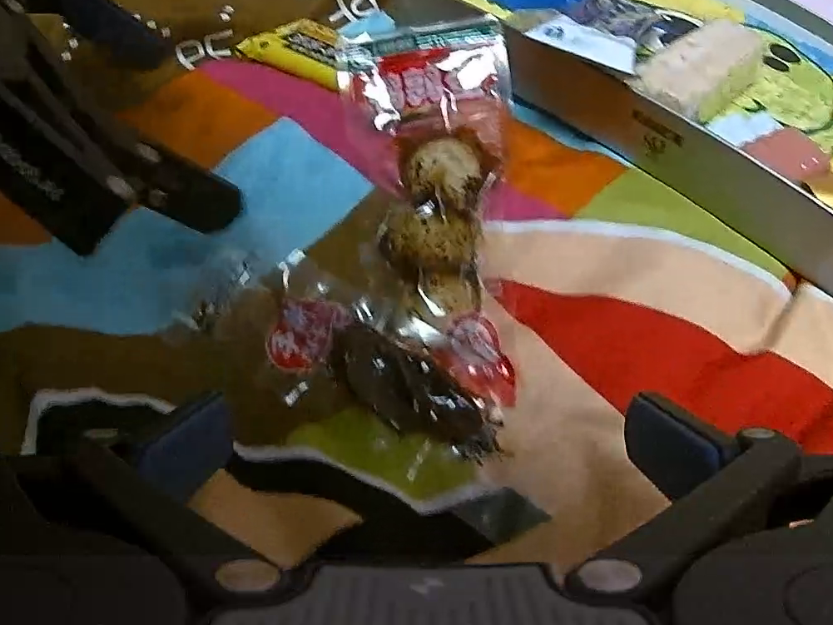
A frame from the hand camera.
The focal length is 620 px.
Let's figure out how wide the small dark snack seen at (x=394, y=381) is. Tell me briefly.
Looks like 2.5 centimeters.
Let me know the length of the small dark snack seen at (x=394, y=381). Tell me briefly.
I'd put the small dark snack seen at (x=394, y=381) at 6.4 centimeters.
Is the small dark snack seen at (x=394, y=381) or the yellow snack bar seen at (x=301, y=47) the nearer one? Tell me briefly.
The small dark snack is closer to the camera.
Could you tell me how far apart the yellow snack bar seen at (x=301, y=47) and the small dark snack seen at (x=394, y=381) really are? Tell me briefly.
I'd say 19.6 centimeters.
